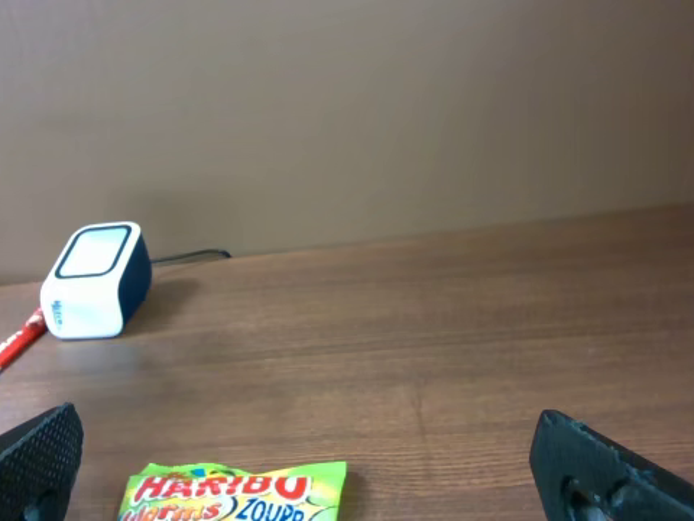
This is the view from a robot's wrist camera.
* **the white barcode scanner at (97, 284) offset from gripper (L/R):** Left: 217 mm.
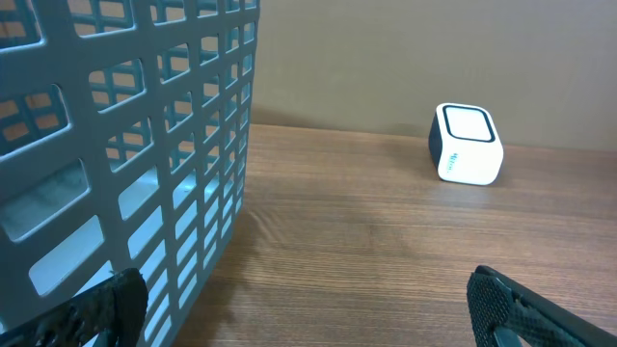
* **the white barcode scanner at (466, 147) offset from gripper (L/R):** Right: 230 mm.
